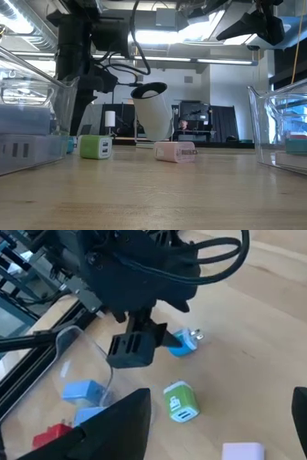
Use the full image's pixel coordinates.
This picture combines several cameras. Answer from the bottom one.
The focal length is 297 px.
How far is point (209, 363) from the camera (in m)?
0.41
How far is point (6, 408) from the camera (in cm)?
59.1
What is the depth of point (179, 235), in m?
0.62
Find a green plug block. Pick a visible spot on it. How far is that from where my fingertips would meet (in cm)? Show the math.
Where the fingertips would meet: at (226, 401), depth ~ 10.9 cm
Green plug block: at (181, 402), depth ~ 36.1 cm
Ahead = object depth - fingertip depth = 36.1 - 10.9 = 25.2 cm
Right of the fingertips ~ -3.0 cm
Down from the fingertips ~ 4.5 cm
Total distance = sqrt(ahead**2 + right**2 + down**2) = sqrt(25.2**2 + (-3.0)**2 + 4.5**2) = 25.8 cm
